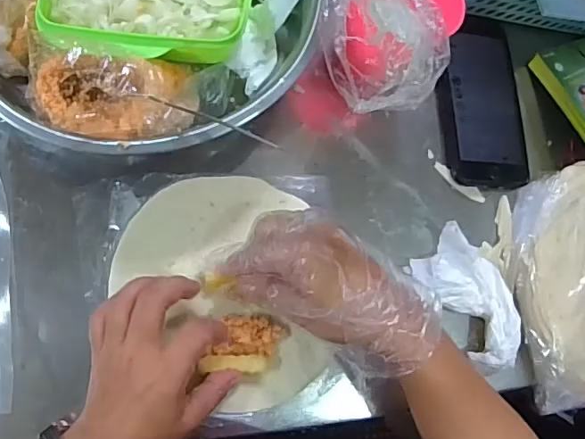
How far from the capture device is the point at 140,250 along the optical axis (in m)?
0.378

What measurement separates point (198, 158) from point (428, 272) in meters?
0.195

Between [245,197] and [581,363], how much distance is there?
0.321 metres

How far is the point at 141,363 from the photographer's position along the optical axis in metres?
0.312

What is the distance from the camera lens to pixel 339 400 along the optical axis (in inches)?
15.42

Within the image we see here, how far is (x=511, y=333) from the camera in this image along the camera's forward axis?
0.411 meters

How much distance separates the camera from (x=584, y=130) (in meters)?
0.451

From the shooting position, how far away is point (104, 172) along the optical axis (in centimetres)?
38.0

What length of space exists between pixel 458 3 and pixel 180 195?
242 millimetres

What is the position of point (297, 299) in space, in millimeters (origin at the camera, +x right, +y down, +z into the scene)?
(3, 49, 336)

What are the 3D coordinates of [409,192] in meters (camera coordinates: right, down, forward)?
(0.094, -0.022, 0.433)

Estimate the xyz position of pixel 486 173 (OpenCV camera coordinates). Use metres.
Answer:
(0.166, -0.041, 0.444)

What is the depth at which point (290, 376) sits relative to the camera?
382 millimetres

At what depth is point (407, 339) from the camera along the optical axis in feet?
1.064

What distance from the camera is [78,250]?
37.0 centimetres
